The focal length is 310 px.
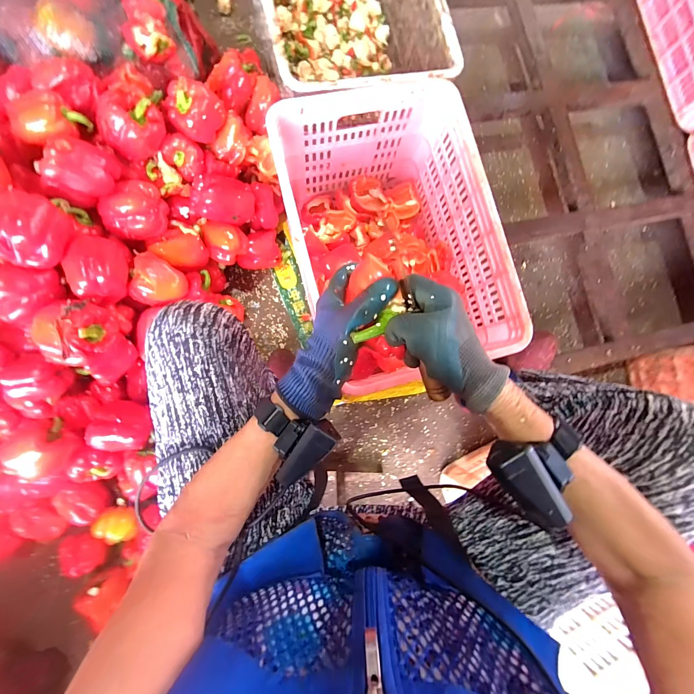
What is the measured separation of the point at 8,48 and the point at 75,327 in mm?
513

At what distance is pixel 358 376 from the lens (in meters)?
0.64

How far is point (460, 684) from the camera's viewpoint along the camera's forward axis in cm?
18.1

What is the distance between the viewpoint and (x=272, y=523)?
0.36 m

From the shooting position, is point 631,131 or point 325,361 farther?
point 631,131

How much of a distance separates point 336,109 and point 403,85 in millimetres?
126

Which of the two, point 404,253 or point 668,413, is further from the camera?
point 404,253

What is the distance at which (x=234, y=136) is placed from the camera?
615mm

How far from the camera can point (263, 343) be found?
0.76 metres

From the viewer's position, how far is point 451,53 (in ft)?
1.99

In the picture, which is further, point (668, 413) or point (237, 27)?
point (237, 27)

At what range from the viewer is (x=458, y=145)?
585 millimetres

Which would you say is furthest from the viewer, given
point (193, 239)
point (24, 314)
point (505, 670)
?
point (193, 239)

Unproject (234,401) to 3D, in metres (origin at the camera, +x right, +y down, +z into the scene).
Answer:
(-0.129, 0.063, 0.359)

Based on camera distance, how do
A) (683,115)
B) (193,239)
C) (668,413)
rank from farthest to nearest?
(683,115) → (193,239) → (668,413)

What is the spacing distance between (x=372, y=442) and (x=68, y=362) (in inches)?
24.17

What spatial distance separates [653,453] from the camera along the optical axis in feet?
0.90

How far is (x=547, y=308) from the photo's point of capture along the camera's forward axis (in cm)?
87.5

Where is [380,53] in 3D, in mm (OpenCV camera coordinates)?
(89, -783, 831)

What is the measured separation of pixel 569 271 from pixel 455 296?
0.82 metres

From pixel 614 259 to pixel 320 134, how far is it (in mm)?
887

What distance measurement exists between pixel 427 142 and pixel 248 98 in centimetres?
38.0

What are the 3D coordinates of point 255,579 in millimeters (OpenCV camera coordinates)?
(-89, 225, 301)
